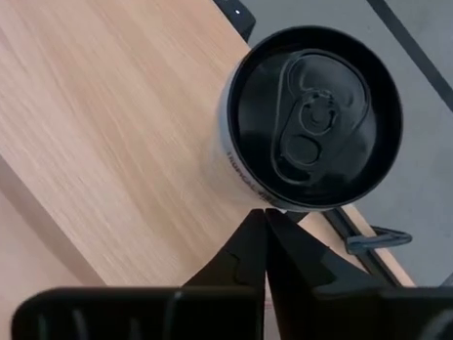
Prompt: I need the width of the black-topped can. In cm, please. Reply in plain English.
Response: Probably around 5.7cm.

